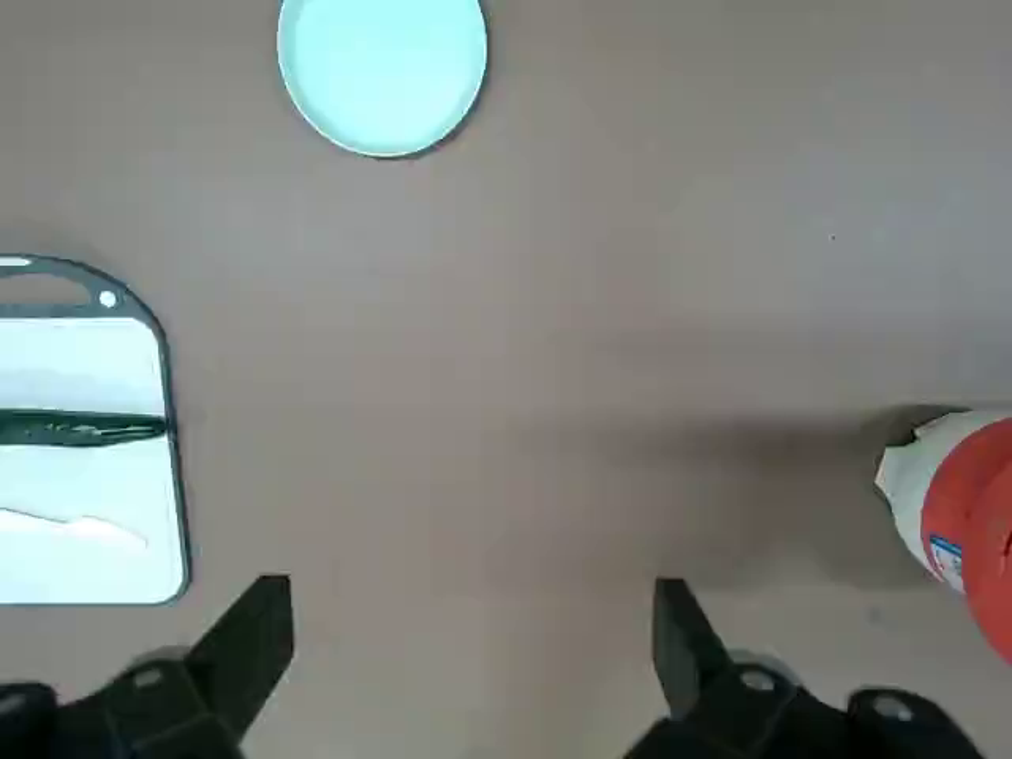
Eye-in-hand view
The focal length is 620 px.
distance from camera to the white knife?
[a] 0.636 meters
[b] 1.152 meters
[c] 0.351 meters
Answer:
a
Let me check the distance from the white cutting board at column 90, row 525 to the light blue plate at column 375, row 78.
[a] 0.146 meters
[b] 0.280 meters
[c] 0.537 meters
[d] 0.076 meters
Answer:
c
